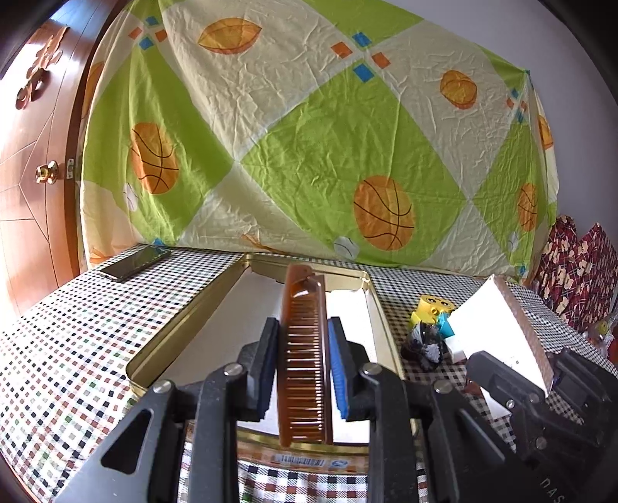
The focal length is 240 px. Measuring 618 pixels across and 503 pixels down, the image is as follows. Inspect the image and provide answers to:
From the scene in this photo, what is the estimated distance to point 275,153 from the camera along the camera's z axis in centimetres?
42.0

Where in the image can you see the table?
(58, 348)

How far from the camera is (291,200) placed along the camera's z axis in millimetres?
467

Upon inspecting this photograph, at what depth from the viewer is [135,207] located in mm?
430

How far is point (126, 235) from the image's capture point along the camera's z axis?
18.40 inches

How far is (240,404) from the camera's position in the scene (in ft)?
0.217

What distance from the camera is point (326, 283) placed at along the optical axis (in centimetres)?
37.1

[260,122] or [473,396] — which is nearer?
[473,396]

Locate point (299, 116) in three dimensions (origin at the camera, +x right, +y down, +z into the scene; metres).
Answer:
(-0.004, -0.286, 0.394)

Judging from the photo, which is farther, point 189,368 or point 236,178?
point 236,178

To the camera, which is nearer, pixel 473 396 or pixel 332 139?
pixel 473 396

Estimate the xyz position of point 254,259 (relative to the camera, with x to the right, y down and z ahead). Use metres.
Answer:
(-0.076, -0.009, 0.373)

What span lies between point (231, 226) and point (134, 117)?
1.160 feet

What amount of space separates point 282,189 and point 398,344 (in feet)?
1.151

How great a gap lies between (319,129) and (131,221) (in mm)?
468

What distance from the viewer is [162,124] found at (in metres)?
0.371

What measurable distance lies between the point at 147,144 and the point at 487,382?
609mm

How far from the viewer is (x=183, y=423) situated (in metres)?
0.062
